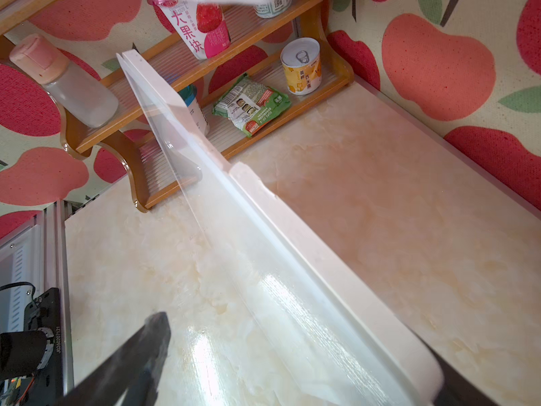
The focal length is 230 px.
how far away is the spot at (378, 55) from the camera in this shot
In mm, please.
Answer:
417 millimetres
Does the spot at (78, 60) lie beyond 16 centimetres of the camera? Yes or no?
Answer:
yes
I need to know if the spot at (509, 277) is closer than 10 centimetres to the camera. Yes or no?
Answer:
no
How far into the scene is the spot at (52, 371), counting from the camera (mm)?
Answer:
388 millimetres
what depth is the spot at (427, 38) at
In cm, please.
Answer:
32.6 centimetres
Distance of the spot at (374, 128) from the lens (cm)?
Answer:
40.4 centimetres
